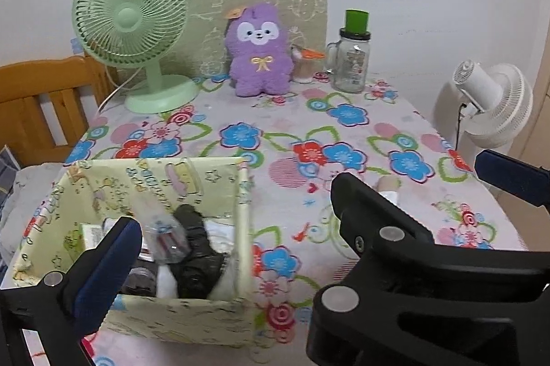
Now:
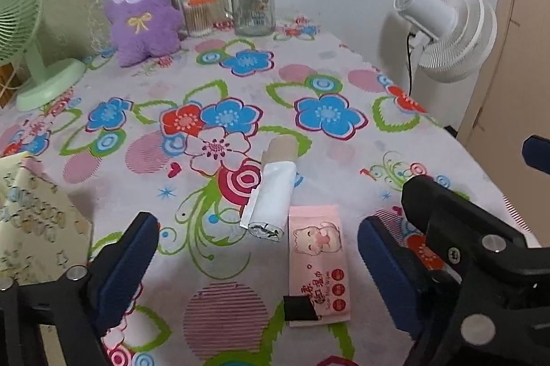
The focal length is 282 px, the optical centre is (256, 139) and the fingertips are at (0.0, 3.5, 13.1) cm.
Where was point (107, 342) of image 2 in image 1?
[273, 303]
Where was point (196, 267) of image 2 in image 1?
[339, 252]
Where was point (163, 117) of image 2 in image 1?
[293, 147]
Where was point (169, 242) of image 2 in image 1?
[317, 235]
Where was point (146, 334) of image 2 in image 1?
[307, 295]
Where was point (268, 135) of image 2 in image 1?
[374, 174]
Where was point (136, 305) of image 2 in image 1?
[297, 275]
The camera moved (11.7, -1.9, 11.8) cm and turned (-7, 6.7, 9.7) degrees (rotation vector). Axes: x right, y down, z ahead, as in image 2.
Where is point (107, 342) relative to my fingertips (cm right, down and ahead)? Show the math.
Match in image 1: (273, 303)
Lens distortion: too large to triangulate
Estimated depth ≈ 13.9 cm
Right of the camera ≈ -10.5 cm
Down from the camera ≈ 14.4 cm
From the fingertips = (right, down, depth) - fingertips = (-10.5, 14.4, 13.9) - (0.0, 3.5, 13.1) = (-10.5, 10.9, 0.8) cm
Between the fingers? no
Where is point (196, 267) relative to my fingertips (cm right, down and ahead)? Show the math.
Match in image 1: (339, 252)
Lens distortion: too large to triangulate
Estimated depth ≈ 18.7 cm
Right of the camera ≈ -4.3 cm
Down from the camera ≈ 9.4 cm
From the fingertips = (right, down, depth) - fingertips = (-4.3, 9.4, 18.7) - (0.0, 3.5, 13.1) = (-4.3, 5.9, 5.6) cm
Between the fingers? no
